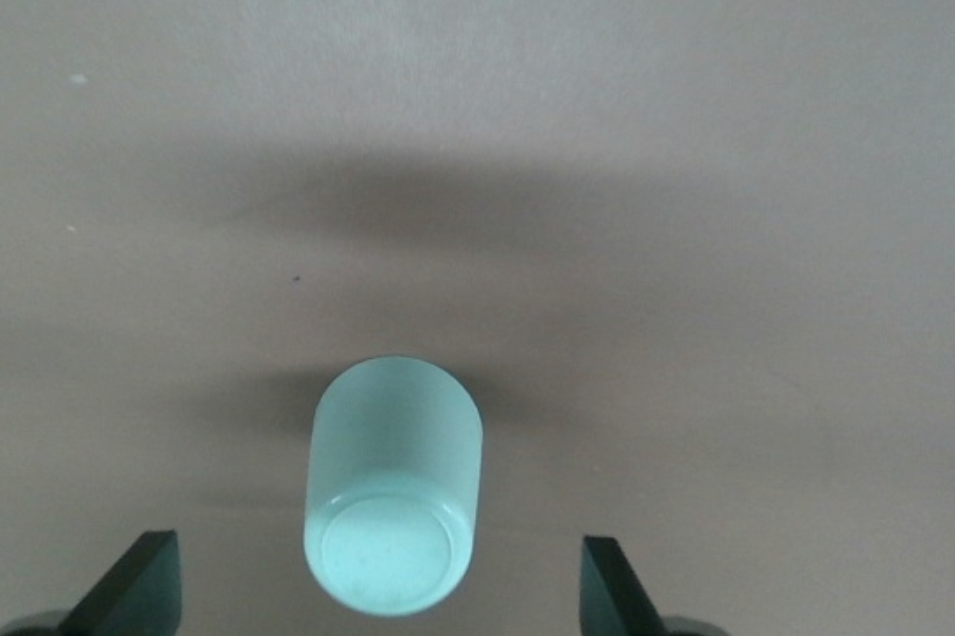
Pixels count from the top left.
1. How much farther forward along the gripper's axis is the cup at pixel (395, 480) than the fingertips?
2.1 inches.
